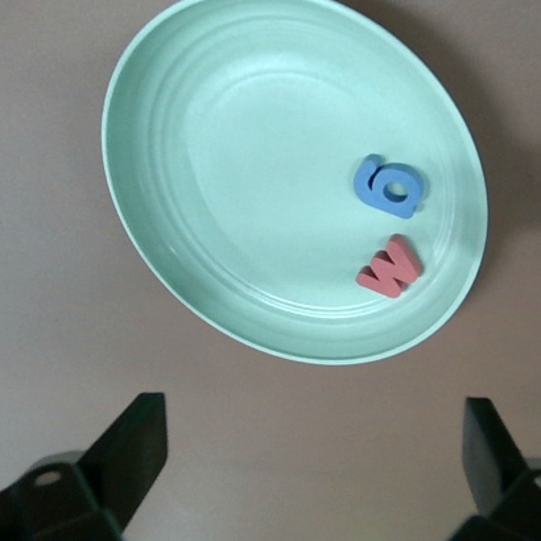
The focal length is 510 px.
The green plate at (252, 98) is roughly 19 centimeters across.
From the lens, the green plate at (252, 98) is about 25 centimeters away.
